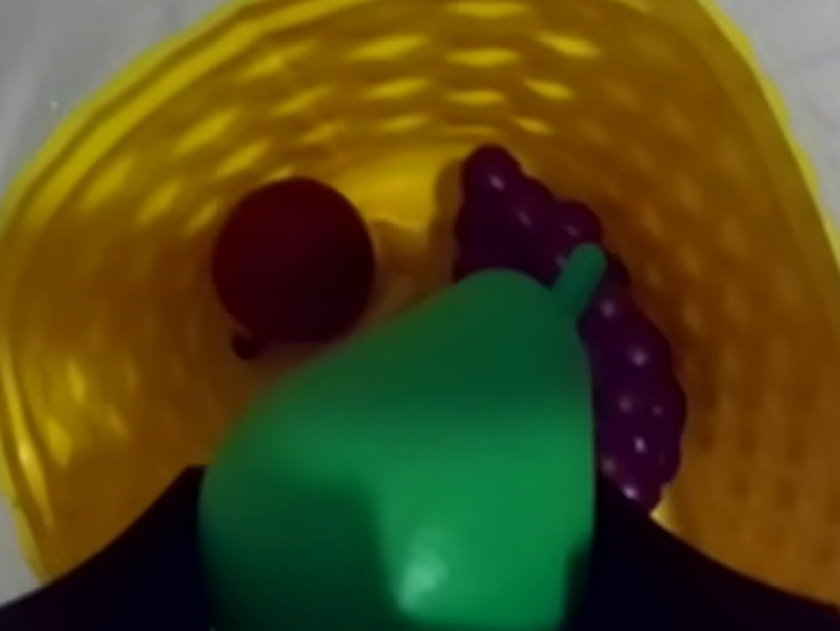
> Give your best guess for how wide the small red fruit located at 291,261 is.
4.9 centimetres
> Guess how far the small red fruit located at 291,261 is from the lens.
21.5 centimetres
